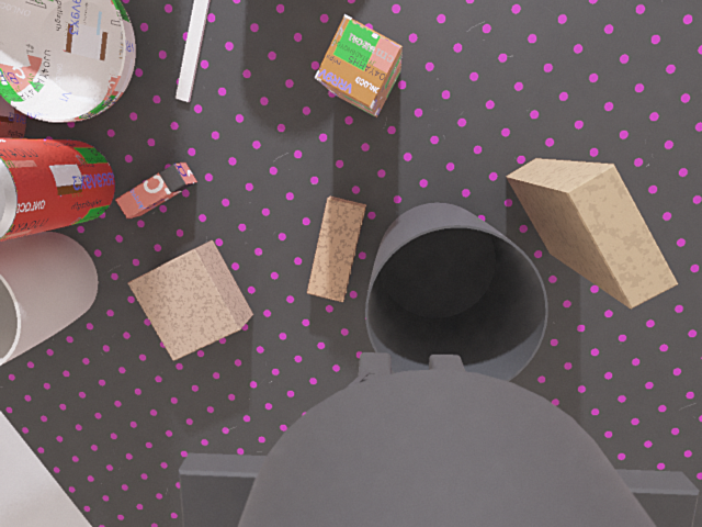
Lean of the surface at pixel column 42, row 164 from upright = 0 deg
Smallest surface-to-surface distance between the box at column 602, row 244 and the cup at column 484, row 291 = 3.0 centimeters
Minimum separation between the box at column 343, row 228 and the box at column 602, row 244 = 11.0 centimeters
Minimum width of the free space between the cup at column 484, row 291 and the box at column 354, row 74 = 7.3 centimeters
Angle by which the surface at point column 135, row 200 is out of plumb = 90 deg
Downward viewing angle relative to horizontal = 77 deg
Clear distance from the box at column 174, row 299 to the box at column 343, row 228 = 5.6 centimeters
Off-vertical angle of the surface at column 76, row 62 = 90 deg
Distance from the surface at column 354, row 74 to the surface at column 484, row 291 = 20.5 centimeters
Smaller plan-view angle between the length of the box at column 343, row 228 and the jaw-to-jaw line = 78 deg
